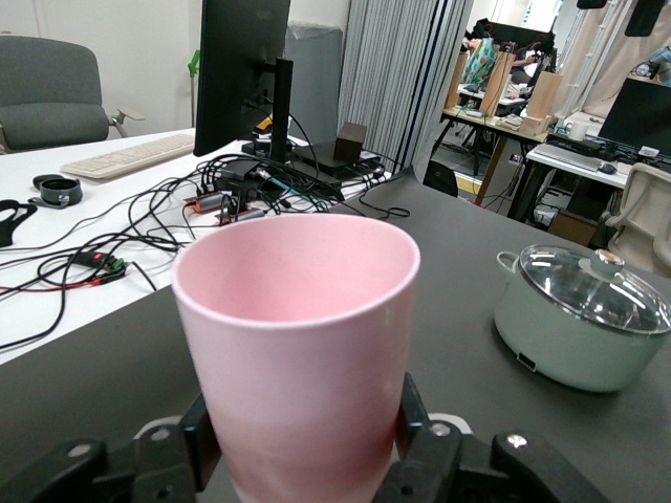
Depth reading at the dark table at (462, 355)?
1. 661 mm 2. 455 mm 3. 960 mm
1.
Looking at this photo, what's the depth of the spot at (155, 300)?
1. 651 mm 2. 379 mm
1.
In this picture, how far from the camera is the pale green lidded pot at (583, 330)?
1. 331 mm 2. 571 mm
2.
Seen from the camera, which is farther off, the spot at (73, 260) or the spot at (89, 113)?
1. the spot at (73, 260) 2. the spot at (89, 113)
2.
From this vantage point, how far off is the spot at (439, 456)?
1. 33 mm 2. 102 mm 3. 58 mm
2.
